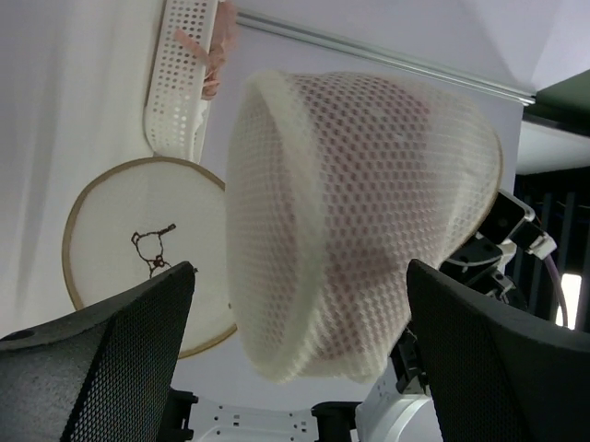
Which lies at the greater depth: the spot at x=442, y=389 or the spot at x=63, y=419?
spot at x=442, y=389
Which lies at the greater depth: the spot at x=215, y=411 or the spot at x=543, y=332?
spot at x=215, y=411
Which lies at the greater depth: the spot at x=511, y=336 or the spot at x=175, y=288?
spot at x=175, y=288
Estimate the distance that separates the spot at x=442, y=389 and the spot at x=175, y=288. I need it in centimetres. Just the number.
9.4
